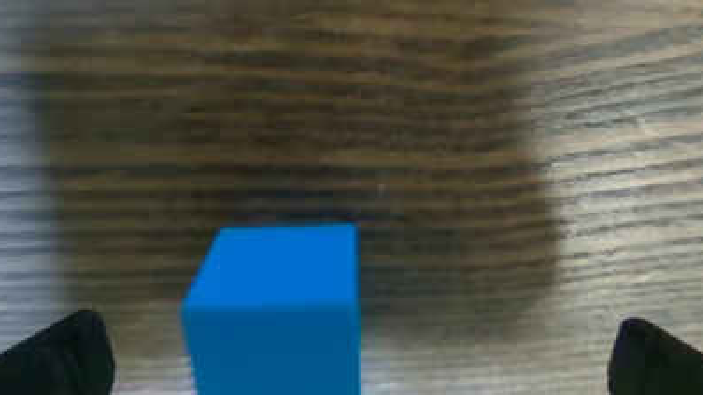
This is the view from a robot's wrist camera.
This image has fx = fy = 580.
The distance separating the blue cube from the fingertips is 0.023 m.
